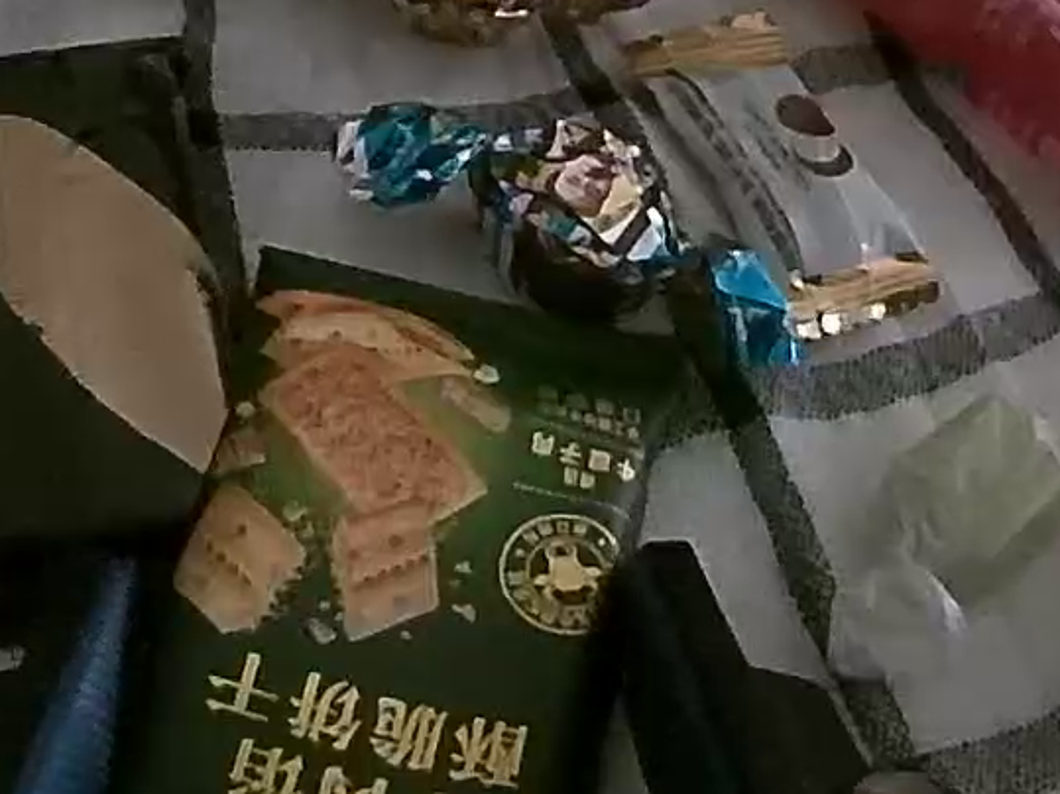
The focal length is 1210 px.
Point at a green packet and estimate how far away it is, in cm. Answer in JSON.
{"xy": [354, 789], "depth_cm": 9.9}
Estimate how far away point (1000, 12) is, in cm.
16.4
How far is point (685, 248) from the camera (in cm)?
14.4
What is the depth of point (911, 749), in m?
0.113
